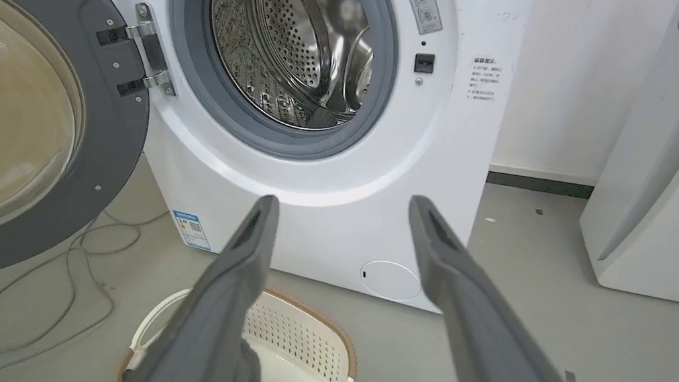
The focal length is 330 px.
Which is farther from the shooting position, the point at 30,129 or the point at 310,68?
the point at 310,68

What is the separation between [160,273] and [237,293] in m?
0.815

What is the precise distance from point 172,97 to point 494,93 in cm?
49.7

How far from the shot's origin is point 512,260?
30.02 inches

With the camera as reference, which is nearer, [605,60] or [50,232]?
[50,232]

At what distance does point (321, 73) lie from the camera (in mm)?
831

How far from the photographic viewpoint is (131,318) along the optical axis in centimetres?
67.6

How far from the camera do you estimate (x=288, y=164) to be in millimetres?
553

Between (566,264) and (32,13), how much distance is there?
103.2 cm

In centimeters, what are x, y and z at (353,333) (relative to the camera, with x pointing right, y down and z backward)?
(2.6, 27.2, -62.9)

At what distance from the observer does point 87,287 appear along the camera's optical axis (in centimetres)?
74.4

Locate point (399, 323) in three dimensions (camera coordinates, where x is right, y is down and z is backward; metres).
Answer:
(0.117, 0.259, -0.645)

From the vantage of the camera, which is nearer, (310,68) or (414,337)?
(414,337)

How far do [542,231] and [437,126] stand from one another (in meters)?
0.602

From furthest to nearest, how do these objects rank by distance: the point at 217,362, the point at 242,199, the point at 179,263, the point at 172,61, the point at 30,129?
1. the point at 179,263
2. the point at 242,199
3. the point at 172,61
4. the point at 30,129
5. the point at 217,362

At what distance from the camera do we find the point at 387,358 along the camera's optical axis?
59.3 centimetres

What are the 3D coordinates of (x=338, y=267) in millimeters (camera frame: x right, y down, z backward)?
(-2, 148, -644)

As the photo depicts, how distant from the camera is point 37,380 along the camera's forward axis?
0.575 m

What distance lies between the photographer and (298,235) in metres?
0.626

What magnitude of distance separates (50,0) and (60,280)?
2.193 feet

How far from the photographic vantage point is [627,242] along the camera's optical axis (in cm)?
60.1

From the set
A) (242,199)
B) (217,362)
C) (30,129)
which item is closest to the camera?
(217,362)

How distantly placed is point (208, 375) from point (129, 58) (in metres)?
0.550
